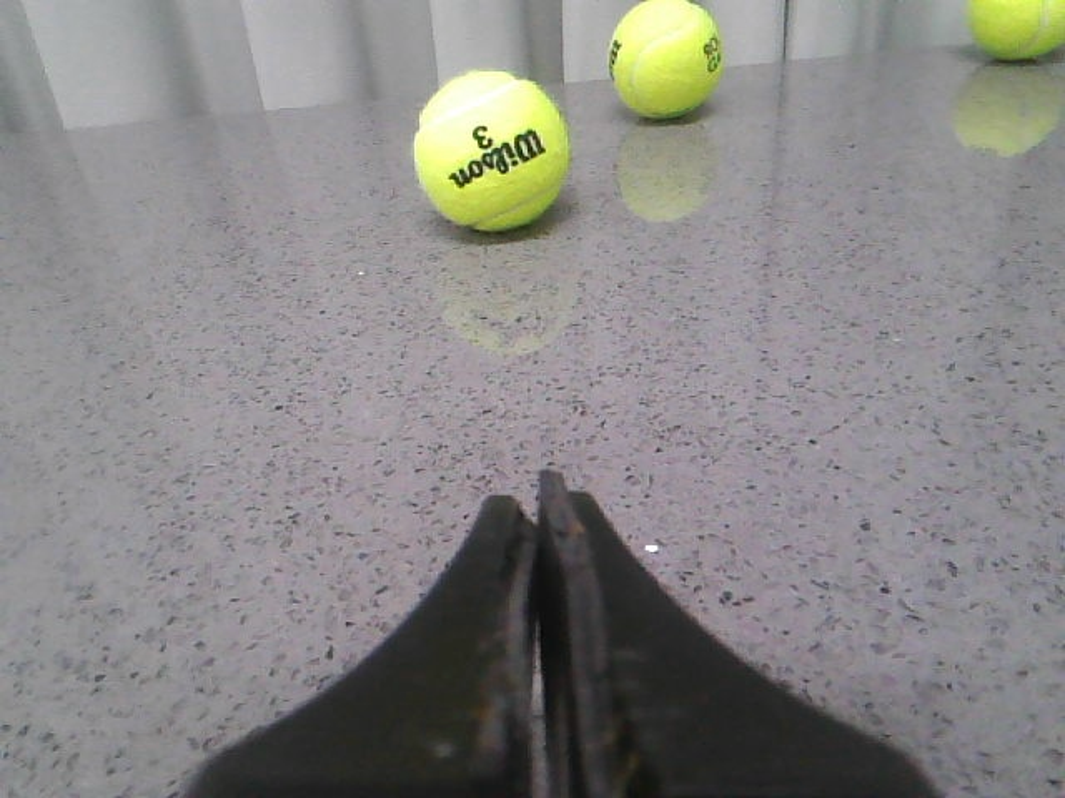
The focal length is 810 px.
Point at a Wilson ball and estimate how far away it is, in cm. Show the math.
Pixel: (493, 150)
Edges: (473, 226), (510, 75)
Size in pixels = sqrt((510 - 473)^2 + (226 - 75)^2) = 155 px
Actual size: about 6.5 cm
Depth = focal length * actual size / size in pixels = 810 * 6.5 / 155 = 34.0 cm
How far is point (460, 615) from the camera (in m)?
0.084
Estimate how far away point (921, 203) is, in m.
0.351
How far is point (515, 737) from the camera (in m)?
0.068
